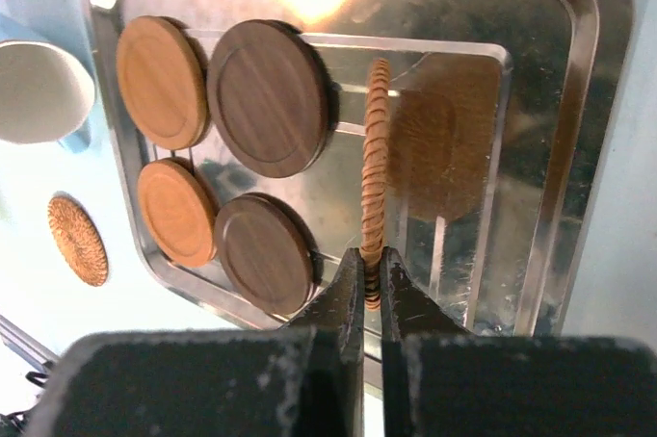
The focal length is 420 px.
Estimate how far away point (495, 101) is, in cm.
17.6
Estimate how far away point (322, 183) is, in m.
0.25
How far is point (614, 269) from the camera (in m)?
0.18
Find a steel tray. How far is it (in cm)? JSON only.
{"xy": [490, 261], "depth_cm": 20.5}
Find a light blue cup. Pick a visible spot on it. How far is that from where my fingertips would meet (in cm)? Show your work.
Where the fingertips would meet: at (374, 255), depth ≈ 14.9 cm
Light blue cup: at (28, 83), depth ≈ 31.4 cm
Forward = object depth - fingertip depth = 31.4 - 14.9 = 16.5 cm
Right of the fingertips ≈ -26.6 cm
Down from the fingertips ≈ -11.2 cm
Distance = sqrt(forward^2 + right^2 + down^2) = sqrt(16.5^2 + (-26.6)^2 + (-11.2)^2) = 33.2 cm
